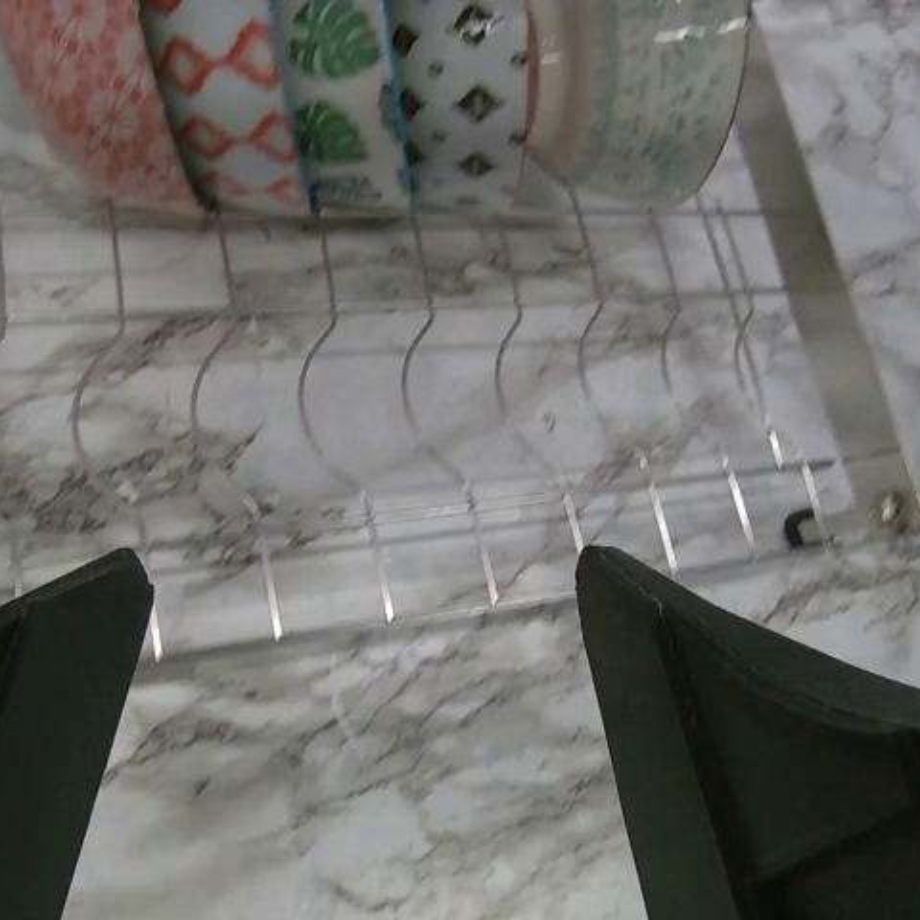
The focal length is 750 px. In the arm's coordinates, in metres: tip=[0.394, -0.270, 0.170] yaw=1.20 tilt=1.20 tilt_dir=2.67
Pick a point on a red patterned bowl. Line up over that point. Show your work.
Red patterned bowl: pixel (81, 66)
Where the gripper would land: (275, 635)
Offset right in the image ~ -0.073 m
Offset up in the image ~ 0.137 m
Image right, in the arm's axes = (cos(yaw), sin(yaw)) = (cos(1.20), sin(1.20)) = (0.362, 0.932)
Image up, in the arm's axes = (-sin(yaw), cos(yaw)) = (-0.932, 0.362)
Move = offset right * image right + offset up * image up = -0.073 * (0.362, 0.932) + 0.137 * (-0.932, 0.362) = (-0.154, -0.018) m
New position = tip + move = (0.394, -0.270) + (-0.154, -0.018) = (0.240, -0.288) m
Distance to move = sqrt((-0.154)**2 + (-0.018)**2) = 0.155 m
Lined up to begin with (within 0.02 m)? 0.155 >= 0.02, so no
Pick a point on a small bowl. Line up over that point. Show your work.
Small bowl: pixel (213, 48)
Where the gripper would land: (275, 635)
Offset right in the image ~ -0.039 m
Offset up in the image ~ 0.146 m
Image right, in the arm's axes = (cos(yaw), sin(yaw)) = (cos(1.20), sin(1.20)) = (0.362, 0.932)
Image up, in the arm's axes = (-sin(yaw), cos(yaw)) = (-0.932, 0.362)
Move = offset right * image right + offset up * image up = -0.039 * (0.362, 0.932) + 0.146 * (-0.932, 0.362) = (-0.150, 0.017) m
New position = tip + move = (0.394, -0.270) + (-0.150, 0.017) = (0.244, -0.253) m
Distance to move = sqrt((-0.150)**2 + 0.017**2) = 0.151 m
Lined up to begin with (within 0.02 m)? 0.151 >= 0.02, so no
